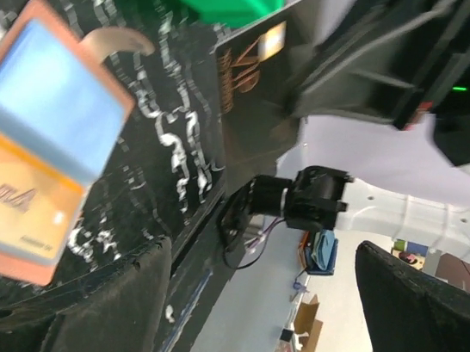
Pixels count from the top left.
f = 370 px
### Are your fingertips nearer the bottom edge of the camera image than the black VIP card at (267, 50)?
yes

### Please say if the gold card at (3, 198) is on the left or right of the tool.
left

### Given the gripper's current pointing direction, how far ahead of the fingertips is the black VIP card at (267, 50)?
47 millimetres

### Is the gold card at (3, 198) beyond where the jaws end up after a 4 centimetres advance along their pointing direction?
yes

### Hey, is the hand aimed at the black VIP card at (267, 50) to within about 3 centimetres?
no

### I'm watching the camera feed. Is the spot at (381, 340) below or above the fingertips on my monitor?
below

